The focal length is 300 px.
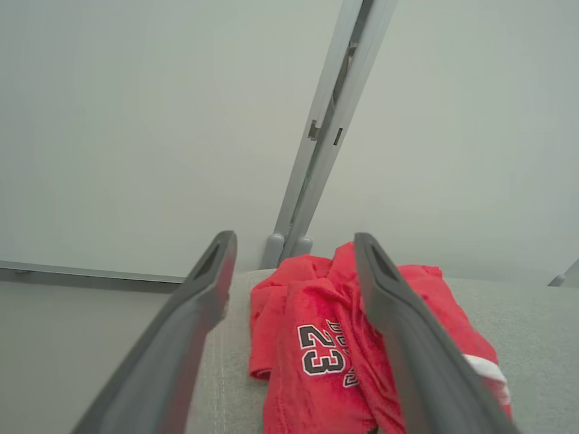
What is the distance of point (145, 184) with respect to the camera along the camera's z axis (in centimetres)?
56.4

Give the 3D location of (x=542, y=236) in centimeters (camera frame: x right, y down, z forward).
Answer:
(74.4, 5.8, 85.7)

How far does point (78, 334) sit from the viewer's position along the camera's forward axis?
58.7 cm

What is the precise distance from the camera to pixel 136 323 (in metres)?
0.65

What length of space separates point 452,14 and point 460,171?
0.33 m

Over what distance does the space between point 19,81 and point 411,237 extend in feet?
2.80

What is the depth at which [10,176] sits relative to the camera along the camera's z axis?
0.51 meters

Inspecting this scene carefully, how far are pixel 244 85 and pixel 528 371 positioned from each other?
571 millimetres

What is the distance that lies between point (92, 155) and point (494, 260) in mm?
1052

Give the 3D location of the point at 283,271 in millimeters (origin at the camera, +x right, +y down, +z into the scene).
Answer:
(-7, 63, 341)

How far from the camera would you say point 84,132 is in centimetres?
49.3

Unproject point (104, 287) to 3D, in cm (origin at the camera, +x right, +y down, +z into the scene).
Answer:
(-45.1, 17.3, 70.2)

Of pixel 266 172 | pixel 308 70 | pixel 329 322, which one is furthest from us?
pixel 266 172

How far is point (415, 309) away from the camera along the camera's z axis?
0.07 m

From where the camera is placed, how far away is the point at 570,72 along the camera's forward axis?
597 millimetres

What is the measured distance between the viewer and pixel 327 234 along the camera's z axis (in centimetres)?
71.2

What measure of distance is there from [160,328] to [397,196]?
0.68 m

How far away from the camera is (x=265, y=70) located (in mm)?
503

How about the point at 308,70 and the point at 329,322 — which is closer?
the point at 329,322

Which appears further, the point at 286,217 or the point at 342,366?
the point at 286,217

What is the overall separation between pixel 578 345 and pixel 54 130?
34.90 inches

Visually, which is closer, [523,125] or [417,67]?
[417,67]

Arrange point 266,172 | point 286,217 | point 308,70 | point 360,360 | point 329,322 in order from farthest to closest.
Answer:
1. point 286,217
2. point 266,172
3. point 308,70
4. point 329,322
5. point 360,360
